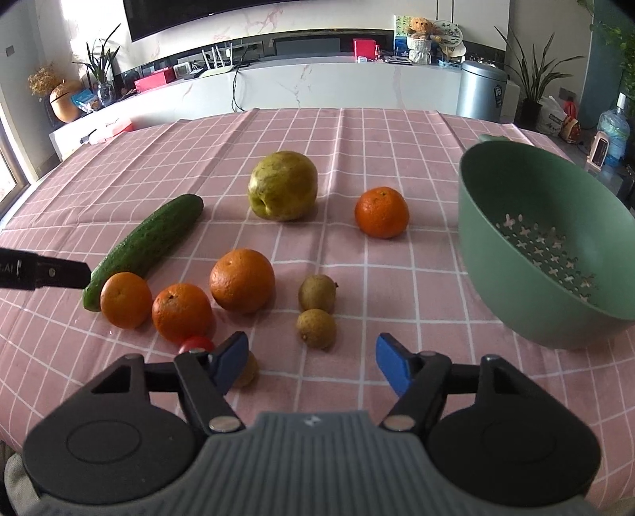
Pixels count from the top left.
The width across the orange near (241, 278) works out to 4.5 centimeters.
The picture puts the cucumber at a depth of 23.8 centimeters.
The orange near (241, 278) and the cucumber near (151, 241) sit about 11.4 centimeters from each other.
